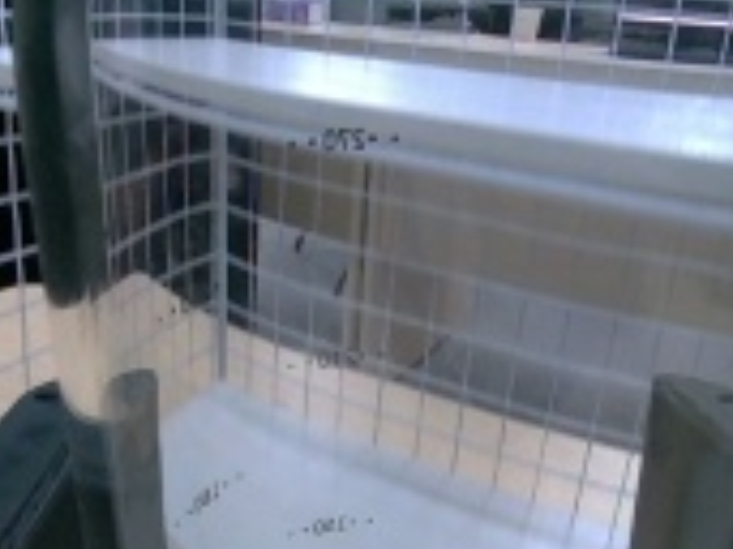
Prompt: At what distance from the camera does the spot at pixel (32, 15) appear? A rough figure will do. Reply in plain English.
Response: Measured from the camera, the spot at pixel (32, 15) is 6 centimetres away.

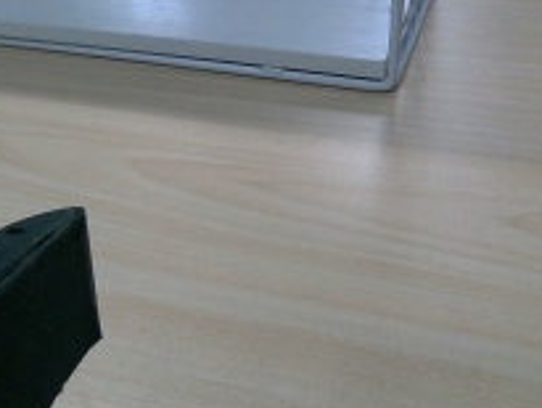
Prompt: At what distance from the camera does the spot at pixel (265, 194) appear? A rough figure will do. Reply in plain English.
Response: Measured from the camera, the spot at pixel (265, 194) is 21 centimetres away.

